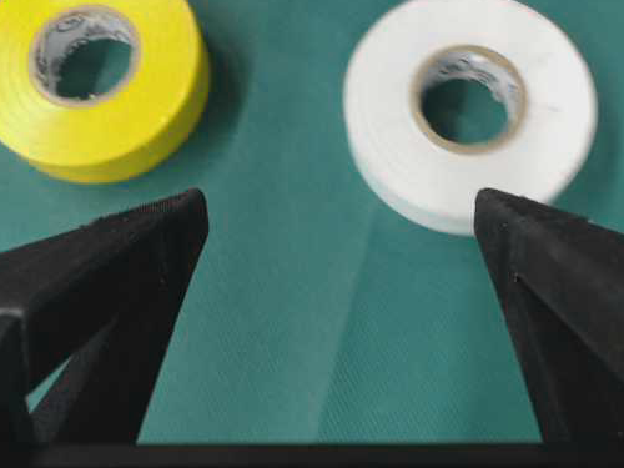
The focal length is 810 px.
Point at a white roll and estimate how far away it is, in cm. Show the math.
Position in the image: (471, 35)
Edges: (353, 153), (581, 58)
Apparent size = √((581 - 353)² + (153 - 58)²) = 247 px
Actual size ≈ 7.6 cm
Distance from the camera = focal length · actual size / apparent size = 810 · 7.6 / 247 = 24.9 cm
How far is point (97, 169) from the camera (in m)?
0.25
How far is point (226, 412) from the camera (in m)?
0.24
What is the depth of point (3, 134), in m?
0.25
